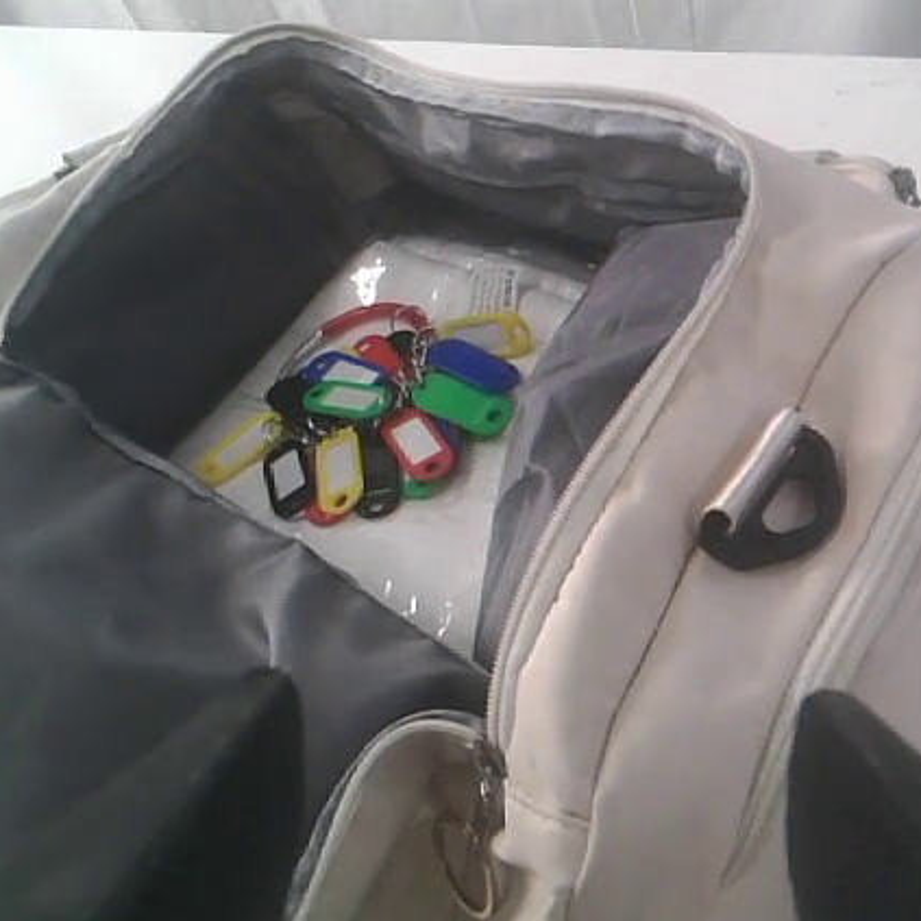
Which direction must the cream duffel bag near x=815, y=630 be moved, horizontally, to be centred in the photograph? Left.
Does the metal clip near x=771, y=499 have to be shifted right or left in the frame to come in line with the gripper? Left.
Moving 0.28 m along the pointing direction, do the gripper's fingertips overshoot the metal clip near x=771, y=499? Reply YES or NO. YES.
